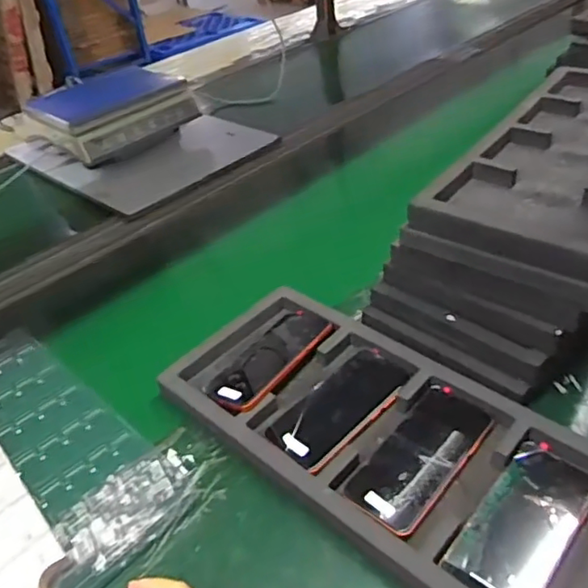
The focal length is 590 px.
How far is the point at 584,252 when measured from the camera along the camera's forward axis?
22.00 inches

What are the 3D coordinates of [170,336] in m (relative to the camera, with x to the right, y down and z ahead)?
(-0.319, 0.109, 1.513)

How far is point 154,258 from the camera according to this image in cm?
150.0

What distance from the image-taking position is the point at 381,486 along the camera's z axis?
574mm

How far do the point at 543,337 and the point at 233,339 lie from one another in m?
0.370

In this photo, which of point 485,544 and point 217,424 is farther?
point 217,424

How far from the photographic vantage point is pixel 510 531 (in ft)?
1.729

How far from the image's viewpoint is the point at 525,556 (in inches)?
20.04

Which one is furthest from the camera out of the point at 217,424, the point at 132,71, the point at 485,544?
the point at 132,71

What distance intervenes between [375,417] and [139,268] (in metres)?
0.990

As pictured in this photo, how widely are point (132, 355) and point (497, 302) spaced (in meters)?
1.037

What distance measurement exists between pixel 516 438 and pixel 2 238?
117.9 centimetres

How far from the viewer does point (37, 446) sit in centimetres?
65.3

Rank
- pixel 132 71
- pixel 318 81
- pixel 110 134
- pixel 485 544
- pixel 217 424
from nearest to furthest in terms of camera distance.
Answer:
pixel 485 544 → pixel 217 424 → pixel 110 134 → pixel 132 71 → pixel 318 81

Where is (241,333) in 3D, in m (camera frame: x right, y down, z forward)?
(-0.069, 0.052, 0.768)

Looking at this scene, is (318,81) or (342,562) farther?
(318,81)

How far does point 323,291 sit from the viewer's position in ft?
5.079

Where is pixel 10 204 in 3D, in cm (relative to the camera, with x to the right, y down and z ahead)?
(-63.3, -20.0, 131.6)

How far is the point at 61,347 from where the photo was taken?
54.97 inches

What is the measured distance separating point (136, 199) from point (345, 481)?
2.489 ft

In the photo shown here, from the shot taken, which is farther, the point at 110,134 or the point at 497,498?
the point at 110,134

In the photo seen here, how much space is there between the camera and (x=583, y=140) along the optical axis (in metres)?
0.775

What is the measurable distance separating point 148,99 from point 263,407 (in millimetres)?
864
